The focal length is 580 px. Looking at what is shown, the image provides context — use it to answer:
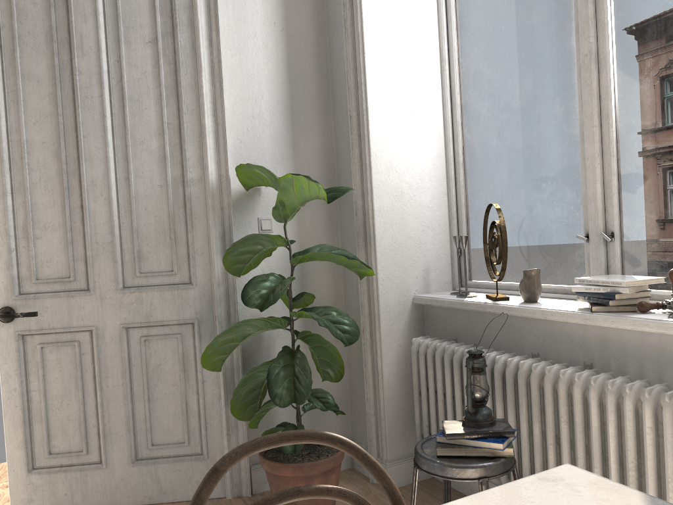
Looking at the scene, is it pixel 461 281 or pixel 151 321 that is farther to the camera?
pixel 461 281

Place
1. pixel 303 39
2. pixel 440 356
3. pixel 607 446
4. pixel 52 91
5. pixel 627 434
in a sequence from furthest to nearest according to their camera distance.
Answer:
1. pixel 303 39
2. pixel 52 91
3. pixel 440 356
4. pixel 607 446
5. pixel 627 434

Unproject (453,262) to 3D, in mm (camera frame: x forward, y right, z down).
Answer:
(3068, 614, 27)

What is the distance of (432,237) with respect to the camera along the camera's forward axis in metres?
3.02

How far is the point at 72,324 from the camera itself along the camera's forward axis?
2.82 m

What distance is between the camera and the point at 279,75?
119 inches

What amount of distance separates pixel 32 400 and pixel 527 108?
2.71 meters

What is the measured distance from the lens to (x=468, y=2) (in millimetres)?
2899

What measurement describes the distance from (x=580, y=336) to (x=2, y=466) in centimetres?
337

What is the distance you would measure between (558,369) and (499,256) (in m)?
0.59

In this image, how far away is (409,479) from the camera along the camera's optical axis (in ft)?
9.62

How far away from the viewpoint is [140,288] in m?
2.85

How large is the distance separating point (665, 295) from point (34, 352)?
9.07 ft

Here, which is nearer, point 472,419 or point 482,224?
point 472,419

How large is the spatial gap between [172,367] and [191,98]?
4.35 feet

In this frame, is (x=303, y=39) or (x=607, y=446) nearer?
(x=607, y=446)

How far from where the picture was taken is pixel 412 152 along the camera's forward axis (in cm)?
296

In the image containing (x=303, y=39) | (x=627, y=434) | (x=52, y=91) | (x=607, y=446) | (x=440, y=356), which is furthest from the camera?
(x=303, y=39)

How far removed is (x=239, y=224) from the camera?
2920 millimetres

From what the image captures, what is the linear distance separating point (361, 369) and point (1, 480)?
215cm

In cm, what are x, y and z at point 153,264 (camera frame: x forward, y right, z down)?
(286, -90, 4)

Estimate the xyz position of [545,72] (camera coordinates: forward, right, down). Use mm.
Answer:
(2506, 897, -797)

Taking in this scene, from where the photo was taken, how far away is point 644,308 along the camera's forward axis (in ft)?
6.33
